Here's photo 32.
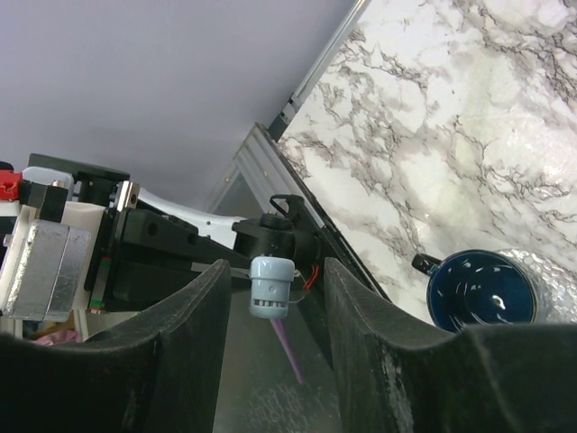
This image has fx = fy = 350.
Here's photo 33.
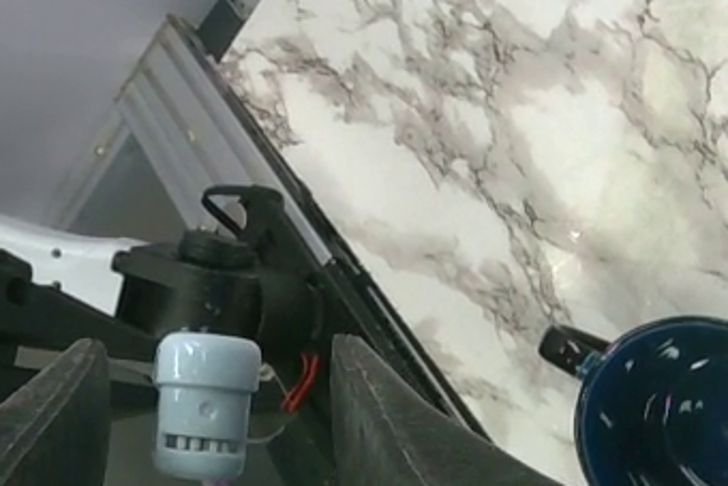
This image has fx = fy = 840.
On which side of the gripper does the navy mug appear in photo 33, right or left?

right

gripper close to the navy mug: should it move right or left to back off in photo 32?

left

